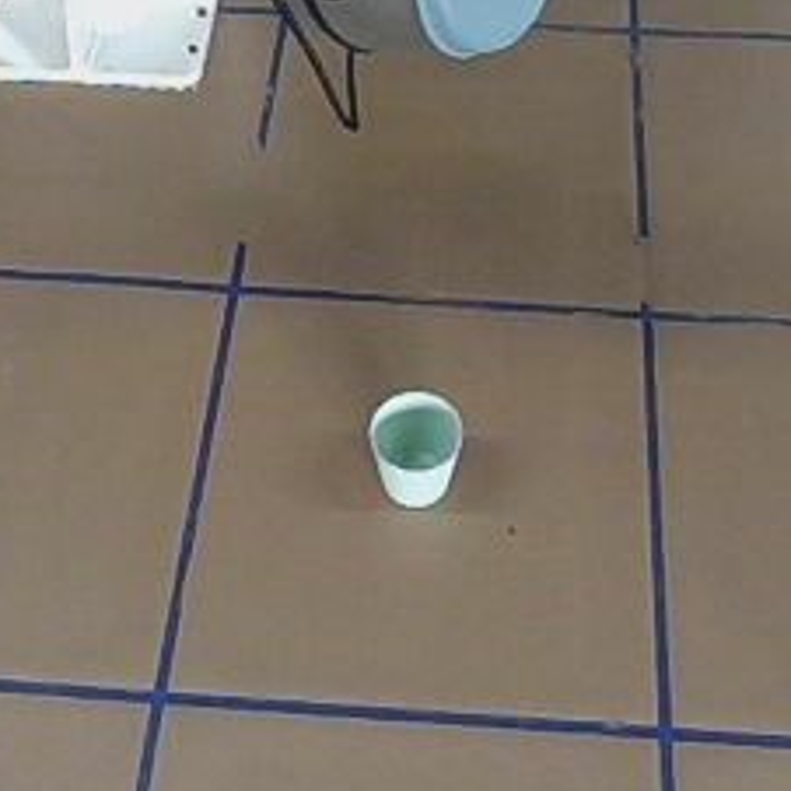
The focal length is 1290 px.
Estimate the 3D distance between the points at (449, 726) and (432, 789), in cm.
5.0
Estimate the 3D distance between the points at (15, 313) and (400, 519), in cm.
42.9
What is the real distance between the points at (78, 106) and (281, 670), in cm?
67.8
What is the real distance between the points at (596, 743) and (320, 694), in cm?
21.9
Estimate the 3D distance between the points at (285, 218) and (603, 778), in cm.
61.9
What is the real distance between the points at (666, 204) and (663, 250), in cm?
6.1
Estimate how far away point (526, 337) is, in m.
1.22
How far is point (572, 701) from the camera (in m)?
1.02
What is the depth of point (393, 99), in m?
1.40
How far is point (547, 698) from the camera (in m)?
1.02
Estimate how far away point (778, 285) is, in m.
1.26
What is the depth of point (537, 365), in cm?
120.2
